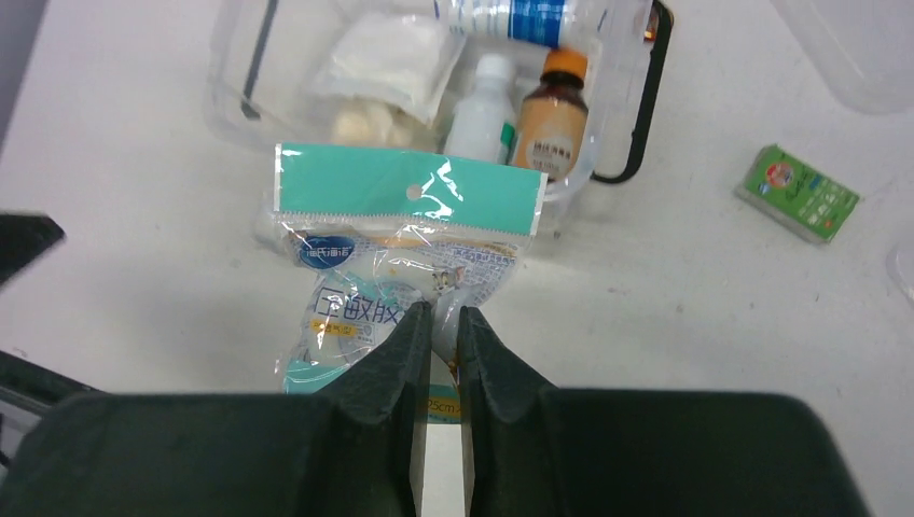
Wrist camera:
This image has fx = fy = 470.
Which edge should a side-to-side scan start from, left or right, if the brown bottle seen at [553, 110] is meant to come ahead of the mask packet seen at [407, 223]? Right.
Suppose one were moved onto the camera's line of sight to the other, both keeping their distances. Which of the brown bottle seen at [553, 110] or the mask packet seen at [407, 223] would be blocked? The brown bottle.
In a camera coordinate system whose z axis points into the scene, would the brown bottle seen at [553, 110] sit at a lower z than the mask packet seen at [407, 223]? No.
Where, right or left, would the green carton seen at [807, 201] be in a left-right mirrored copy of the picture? Left.
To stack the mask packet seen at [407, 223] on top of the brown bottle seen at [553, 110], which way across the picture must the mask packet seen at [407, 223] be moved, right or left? Right.
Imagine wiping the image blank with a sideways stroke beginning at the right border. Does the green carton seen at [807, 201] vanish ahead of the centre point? Yes.
